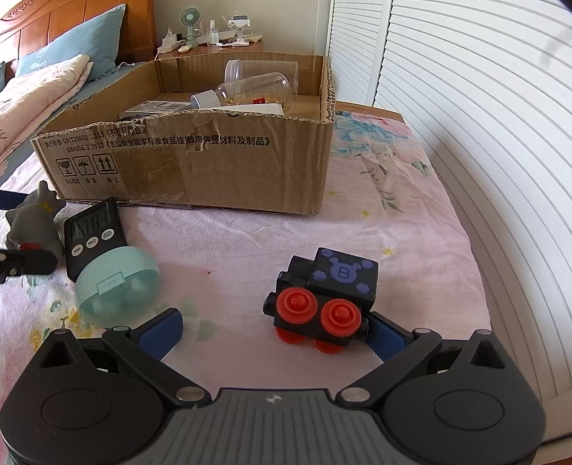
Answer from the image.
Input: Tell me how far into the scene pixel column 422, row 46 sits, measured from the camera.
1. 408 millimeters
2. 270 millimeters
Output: 1
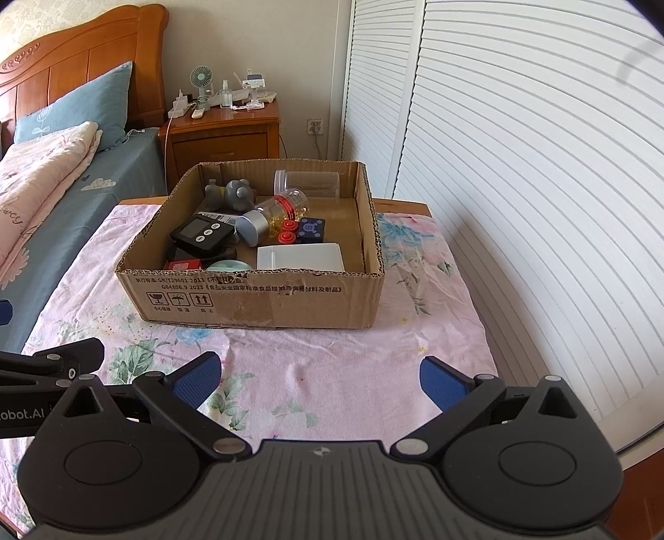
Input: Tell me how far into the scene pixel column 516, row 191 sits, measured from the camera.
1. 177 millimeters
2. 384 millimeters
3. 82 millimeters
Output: 2
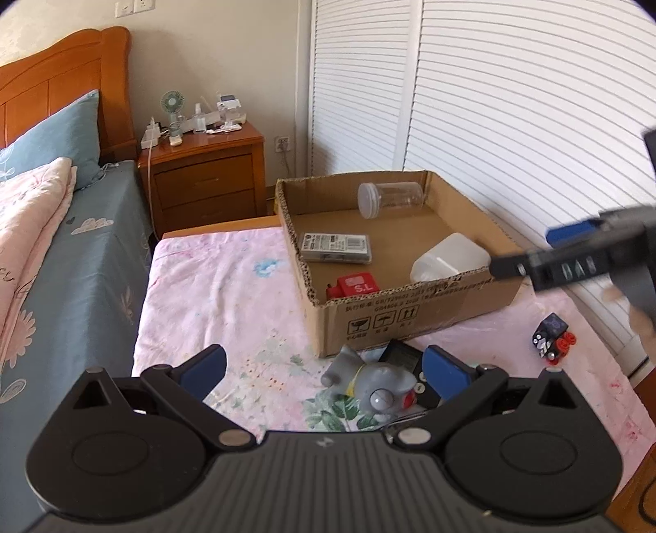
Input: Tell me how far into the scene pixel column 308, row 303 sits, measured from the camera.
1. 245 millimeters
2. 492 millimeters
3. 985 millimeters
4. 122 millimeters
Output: 1
